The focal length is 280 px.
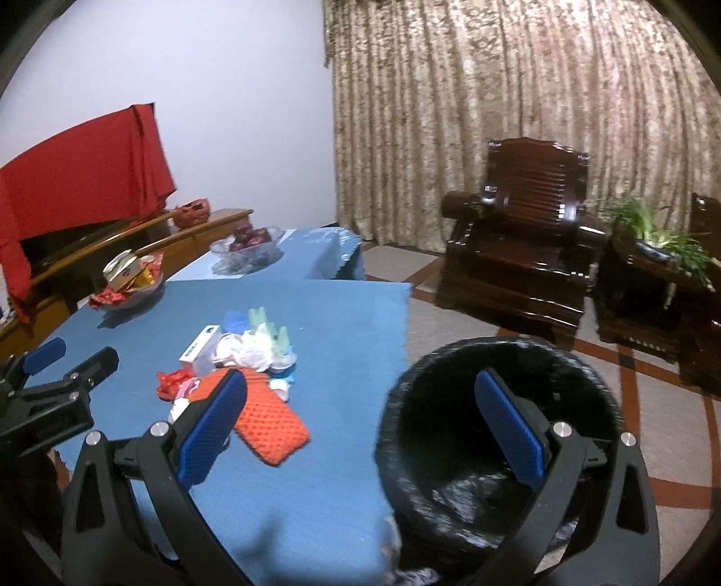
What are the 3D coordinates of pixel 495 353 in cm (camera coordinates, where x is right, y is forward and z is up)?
(21.7, 40.3, -9.5)

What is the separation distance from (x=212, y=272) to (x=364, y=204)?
76.89 inches

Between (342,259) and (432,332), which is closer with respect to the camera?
(342,259)

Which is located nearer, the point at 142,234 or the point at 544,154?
the point at 142,234

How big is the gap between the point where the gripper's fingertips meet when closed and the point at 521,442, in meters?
0.079

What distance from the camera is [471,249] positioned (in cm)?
129.2

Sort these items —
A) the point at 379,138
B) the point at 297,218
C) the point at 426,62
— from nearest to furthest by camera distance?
the point at 426,62
the point at 379,138
the point at 297,218

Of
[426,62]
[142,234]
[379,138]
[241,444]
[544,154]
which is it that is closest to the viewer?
[241,444]

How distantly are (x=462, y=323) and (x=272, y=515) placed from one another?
1302 millimetres

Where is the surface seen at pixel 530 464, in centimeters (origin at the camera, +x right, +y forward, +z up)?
(5.3, 6.3, -5.3)

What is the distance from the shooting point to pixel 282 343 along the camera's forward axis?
481 mm

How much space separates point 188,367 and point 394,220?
89.95 inches

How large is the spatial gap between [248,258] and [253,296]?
21.4 cm

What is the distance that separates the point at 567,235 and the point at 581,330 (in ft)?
1.893

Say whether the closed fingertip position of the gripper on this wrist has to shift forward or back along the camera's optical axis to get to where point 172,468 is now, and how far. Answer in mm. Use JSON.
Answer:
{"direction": "back", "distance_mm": 78}

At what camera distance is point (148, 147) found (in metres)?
0.996

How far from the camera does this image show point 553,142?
126.4 cm

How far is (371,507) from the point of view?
0.744 ft

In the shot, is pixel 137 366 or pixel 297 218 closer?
pixel 137 366

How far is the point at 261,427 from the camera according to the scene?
28.5 cm

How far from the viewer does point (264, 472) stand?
267mm

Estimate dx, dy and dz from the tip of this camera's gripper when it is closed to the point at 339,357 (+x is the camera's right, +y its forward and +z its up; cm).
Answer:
(-3.9, 32.9, -6.8)

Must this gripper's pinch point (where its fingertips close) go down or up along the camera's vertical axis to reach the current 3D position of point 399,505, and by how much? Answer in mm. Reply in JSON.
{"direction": "down", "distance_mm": 172}

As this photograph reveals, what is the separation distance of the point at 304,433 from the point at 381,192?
2376mm

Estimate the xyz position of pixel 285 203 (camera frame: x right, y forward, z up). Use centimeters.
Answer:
(-66.3, 226.7, 80.6)

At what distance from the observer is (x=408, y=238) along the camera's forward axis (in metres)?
2.423

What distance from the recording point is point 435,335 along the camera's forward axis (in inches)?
50.90
